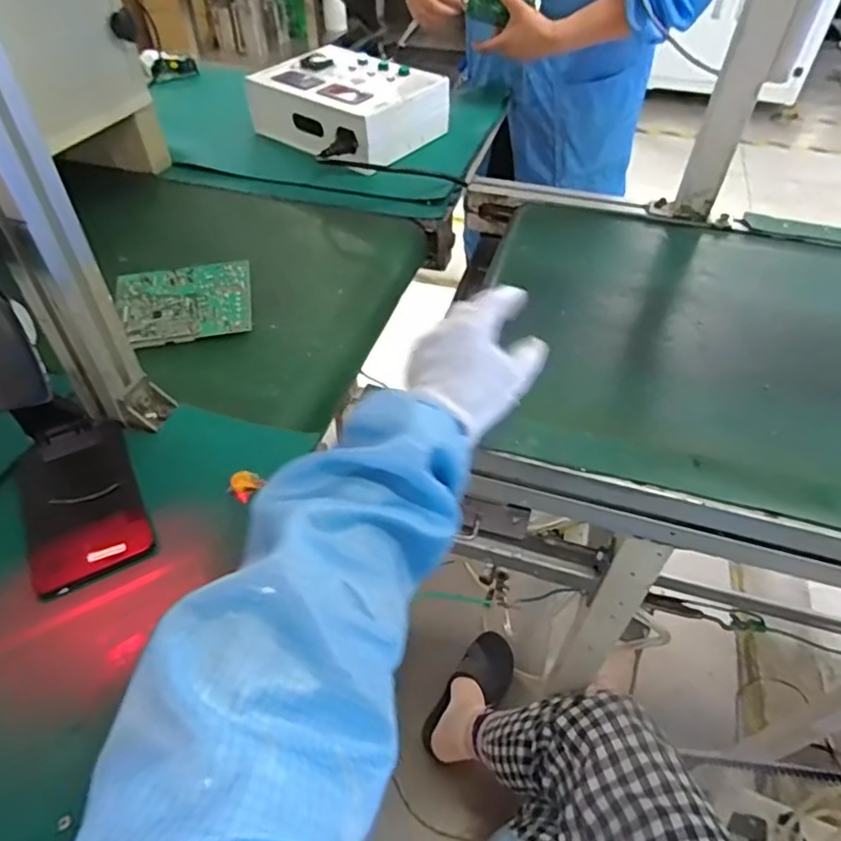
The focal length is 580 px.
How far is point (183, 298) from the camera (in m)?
0.61
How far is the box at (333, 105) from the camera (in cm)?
87.9
